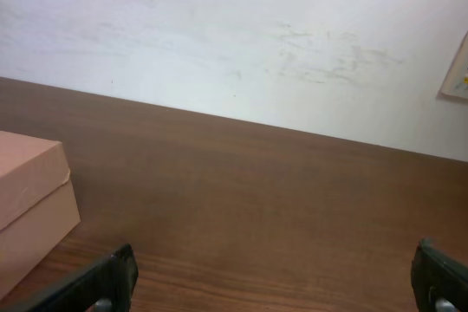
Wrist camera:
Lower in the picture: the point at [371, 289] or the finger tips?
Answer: In the picture, the point at [371, 289] appears lower than the finger tips.
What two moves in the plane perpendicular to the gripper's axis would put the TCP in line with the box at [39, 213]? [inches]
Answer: Go 8.1in left and 3.0in down.
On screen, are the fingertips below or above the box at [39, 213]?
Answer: In the image, the fingertips are below the box at [39, 213].
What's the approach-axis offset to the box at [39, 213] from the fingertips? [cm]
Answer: Something like 12.7cm.
